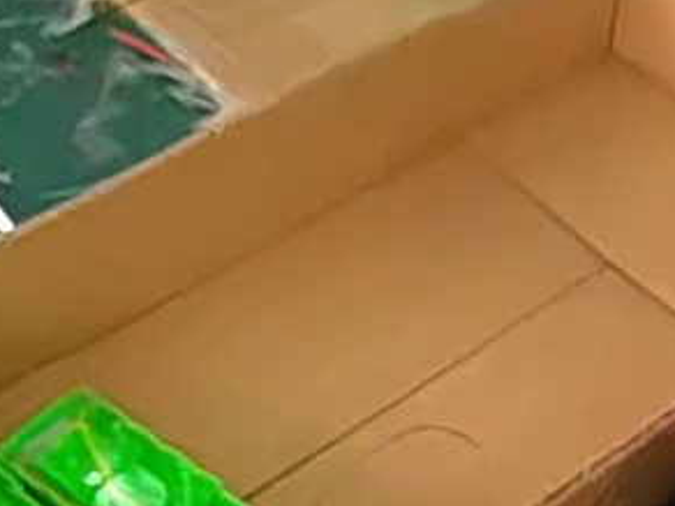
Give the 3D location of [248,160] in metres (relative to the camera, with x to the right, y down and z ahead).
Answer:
(-0.036, -0.037, 0.554)

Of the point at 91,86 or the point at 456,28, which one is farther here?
the point at 91,86

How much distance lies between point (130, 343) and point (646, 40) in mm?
277

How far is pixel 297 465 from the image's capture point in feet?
1.710

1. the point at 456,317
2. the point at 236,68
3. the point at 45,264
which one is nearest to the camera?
the point at 45,264

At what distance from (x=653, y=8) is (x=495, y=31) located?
0.077m

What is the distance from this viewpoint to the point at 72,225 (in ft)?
1.687

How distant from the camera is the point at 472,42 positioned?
1.971ft

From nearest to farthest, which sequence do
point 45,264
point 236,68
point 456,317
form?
point 45,264, point 456,317, point 236,68

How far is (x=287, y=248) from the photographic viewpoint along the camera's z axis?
58.2 cm

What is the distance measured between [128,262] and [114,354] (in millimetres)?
40

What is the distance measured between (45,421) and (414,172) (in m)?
0.201

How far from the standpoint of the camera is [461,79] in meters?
0.610

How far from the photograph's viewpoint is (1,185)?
25.98 inches

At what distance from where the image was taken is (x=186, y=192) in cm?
54.2

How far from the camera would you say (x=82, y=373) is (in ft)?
1.805

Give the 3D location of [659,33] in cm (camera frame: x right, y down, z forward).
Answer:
(14.8, -10.1, 62.3)

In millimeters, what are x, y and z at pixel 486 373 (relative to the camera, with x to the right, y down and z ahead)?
(60, 48, 542)

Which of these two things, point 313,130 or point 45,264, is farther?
point 313,130

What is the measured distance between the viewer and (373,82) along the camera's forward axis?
1.886 ft

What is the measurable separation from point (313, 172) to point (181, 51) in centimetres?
16.8

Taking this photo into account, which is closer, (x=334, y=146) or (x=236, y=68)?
(x=334, y=146)

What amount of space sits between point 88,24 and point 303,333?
10.87 inches
